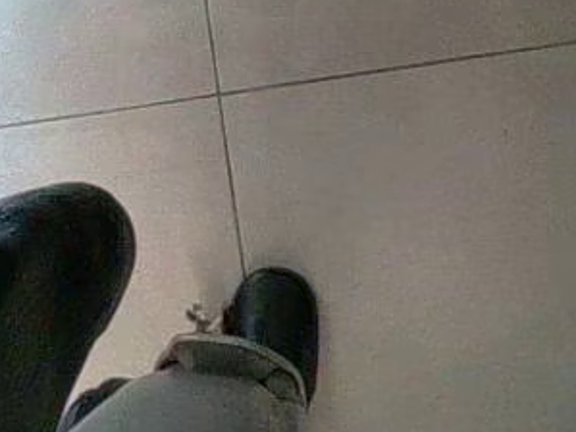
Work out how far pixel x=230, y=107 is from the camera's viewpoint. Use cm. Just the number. 62.6
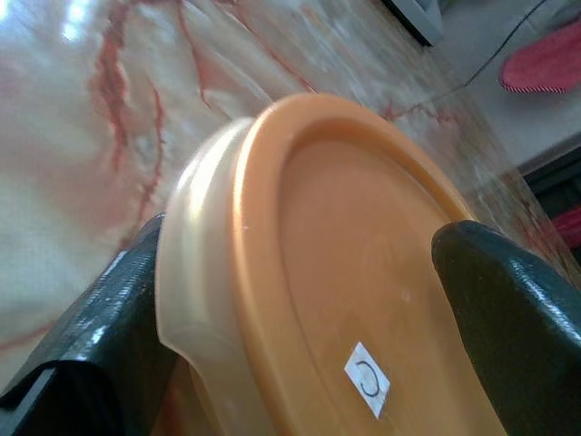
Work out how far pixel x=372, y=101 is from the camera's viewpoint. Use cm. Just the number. 32.8
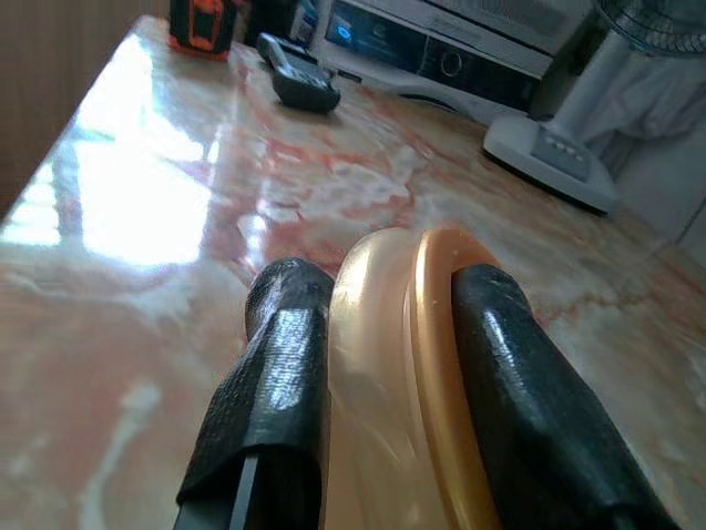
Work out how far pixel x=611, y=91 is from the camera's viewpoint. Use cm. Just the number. 88.7
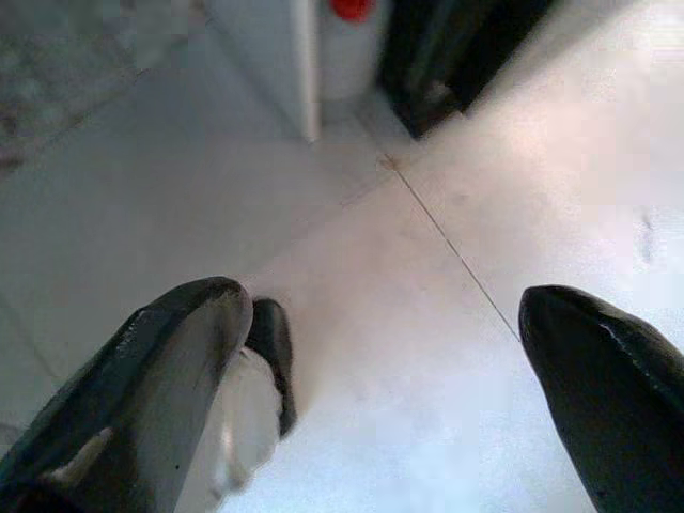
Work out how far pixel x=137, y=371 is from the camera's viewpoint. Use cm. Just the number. 6.1
